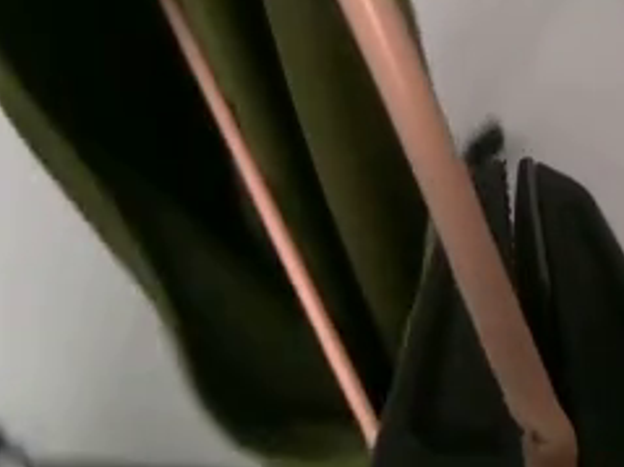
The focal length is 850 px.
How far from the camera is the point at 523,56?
131.3 cm

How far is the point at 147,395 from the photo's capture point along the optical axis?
3.900ft

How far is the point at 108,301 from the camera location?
1.258m

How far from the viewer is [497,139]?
4.111ft

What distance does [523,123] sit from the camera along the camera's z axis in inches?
49.70

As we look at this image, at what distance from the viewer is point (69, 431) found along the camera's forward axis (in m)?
1.183

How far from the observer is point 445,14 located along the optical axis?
1.375 m

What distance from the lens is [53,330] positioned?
1251mm

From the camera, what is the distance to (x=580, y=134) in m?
1.237
